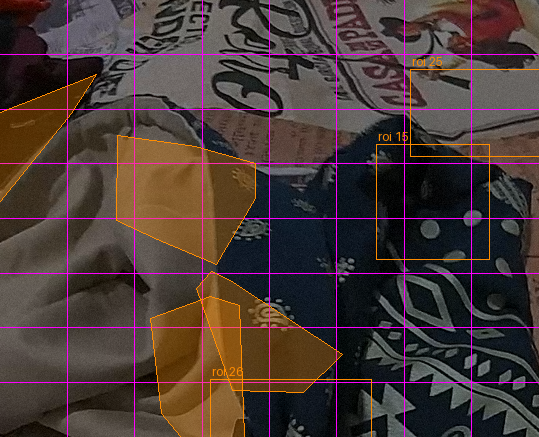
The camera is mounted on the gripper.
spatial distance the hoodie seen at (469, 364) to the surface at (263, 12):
0.47 m.
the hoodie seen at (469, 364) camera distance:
0.12 m.
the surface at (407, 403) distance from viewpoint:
0.12 m.
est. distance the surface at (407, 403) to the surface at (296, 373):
0.03 m.
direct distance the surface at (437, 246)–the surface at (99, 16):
0.56 m.
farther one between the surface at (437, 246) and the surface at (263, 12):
The surface at (263, 12).
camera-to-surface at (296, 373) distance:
0.12 m.
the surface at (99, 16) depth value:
0.57 m.
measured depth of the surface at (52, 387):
0.14 m.
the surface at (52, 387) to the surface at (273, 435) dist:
0.08 m.
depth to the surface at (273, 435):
0.10 m.
